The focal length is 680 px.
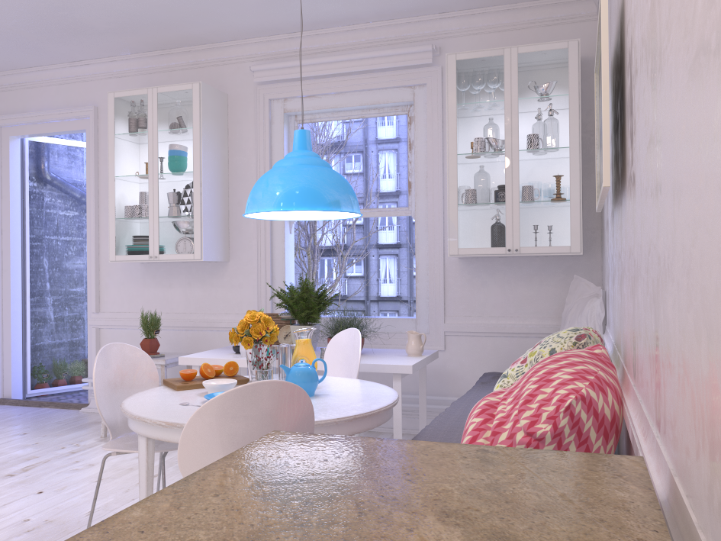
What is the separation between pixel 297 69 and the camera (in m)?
5.01

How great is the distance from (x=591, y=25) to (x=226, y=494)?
14.3 feet

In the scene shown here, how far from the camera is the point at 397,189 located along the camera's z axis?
5019mm

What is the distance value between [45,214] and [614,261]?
535 centimetres

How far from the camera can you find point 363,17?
4757 mm

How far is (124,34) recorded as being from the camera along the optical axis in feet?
16.5

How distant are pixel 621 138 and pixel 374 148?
2920 mm

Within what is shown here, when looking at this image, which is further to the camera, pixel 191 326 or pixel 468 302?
pixel 191 326

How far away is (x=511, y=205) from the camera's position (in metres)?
4.23

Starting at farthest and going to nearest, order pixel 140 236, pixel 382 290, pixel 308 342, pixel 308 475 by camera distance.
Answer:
pixel 382 290 → pixel 140 236 → pixel 308 342 → pixel 308 475

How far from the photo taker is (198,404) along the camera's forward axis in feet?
8.69

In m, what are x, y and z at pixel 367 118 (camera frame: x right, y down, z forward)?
(0.05, -1.14, 5.09)

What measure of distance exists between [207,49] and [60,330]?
307 centimetres

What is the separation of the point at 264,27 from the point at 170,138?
1065 millimetres

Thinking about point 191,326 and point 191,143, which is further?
point 191,326

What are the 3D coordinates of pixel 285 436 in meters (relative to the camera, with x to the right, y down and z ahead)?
(-0.14, 0.31, 1.24)

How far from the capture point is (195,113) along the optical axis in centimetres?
492

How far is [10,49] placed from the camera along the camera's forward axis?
5315mm

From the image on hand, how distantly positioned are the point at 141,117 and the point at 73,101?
108 centimetres

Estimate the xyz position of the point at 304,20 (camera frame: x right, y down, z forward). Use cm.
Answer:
(-40, -177, 480)

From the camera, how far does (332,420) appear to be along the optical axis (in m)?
2.37

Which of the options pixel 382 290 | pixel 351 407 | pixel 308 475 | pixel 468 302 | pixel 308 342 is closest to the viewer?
pixel 308 475

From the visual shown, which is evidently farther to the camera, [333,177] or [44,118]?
[44,118]
